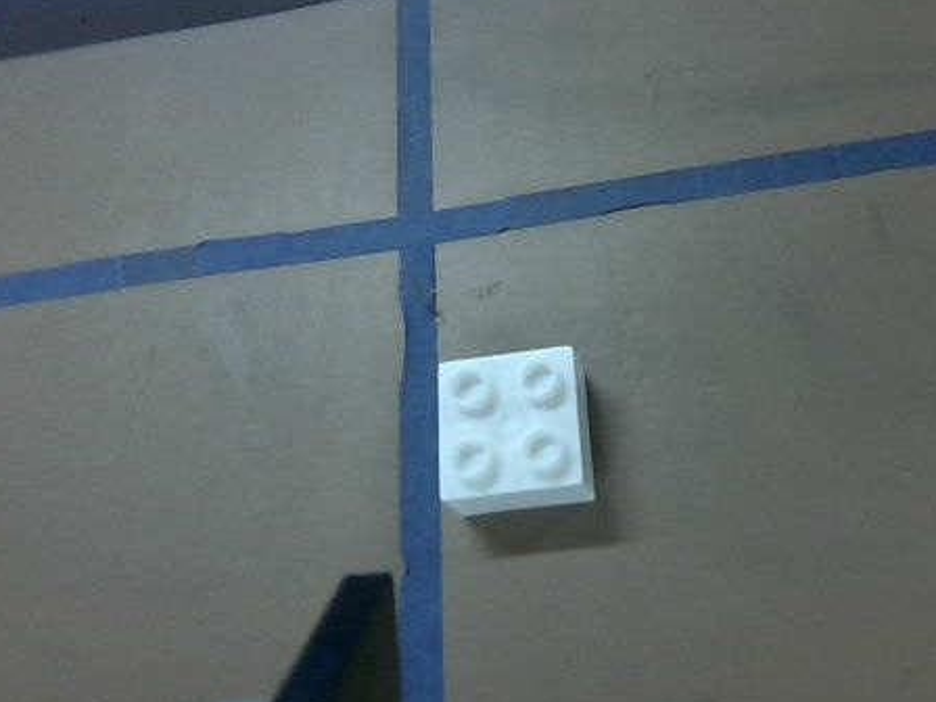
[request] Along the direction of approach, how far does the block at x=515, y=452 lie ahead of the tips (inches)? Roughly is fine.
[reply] The remaining forward travel before the fingers are even with the block at x=515, y=452 is 2 inches.
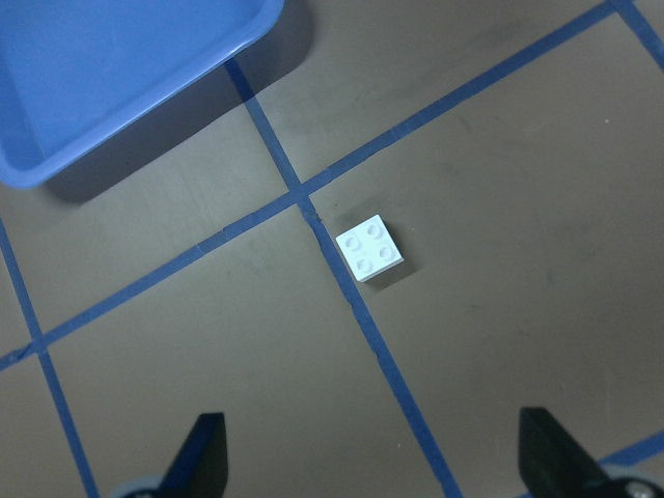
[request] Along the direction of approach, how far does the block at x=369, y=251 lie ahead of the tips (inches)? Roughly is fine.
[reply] The remaining forward travel before the fingers are even with the block at x=369, y=251 is 6 inches.
